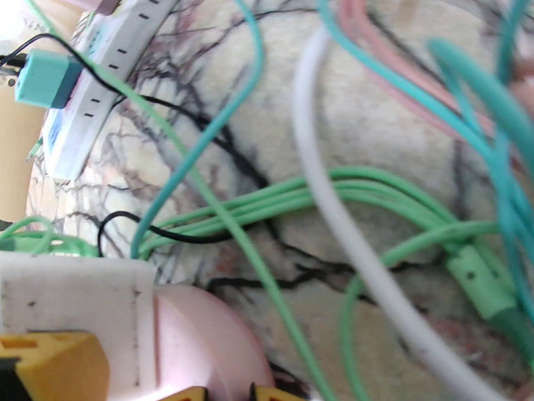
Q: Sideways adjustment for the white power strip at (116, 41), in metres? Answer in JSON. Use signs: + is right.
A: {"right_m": -0.081}
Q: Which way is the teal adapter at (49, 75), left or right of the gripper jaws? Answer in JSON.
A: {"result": "left"}
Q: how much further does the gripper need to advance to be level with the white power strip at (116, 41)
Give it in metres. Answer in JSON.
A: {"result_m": 0.153}
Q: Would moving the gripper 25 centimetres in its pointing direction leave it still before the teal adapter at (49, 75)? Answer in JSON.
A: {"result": false}
